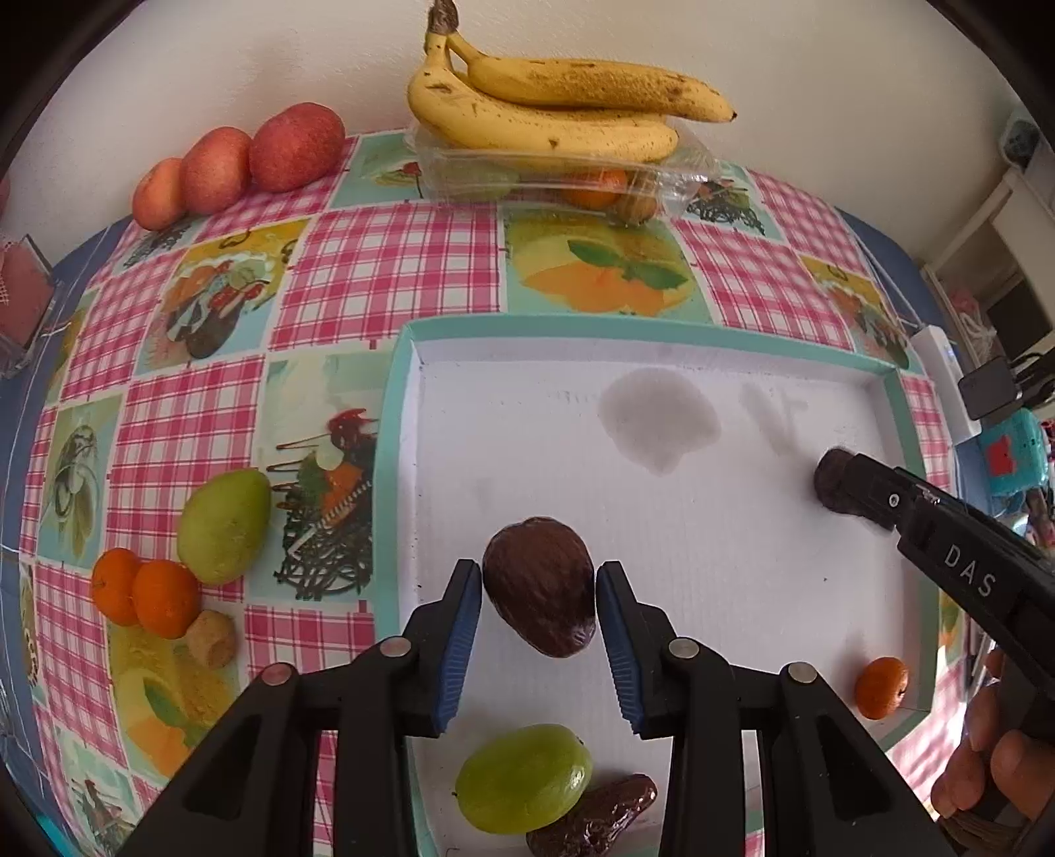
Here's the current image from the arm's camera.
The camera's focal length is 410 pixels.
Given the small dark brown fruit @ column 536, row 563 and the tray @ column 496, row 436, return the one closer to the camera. The small dark brown fruit, by the look of it.
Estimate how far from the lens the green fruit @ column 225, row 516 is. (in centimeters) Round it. Around 12 cm.
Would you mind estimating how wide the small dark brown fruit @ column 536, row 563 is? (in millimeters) I'd put it at 30 mm.
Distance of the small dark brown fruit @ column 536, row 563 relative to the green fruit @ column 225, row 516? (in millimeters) Just about 120 mm.
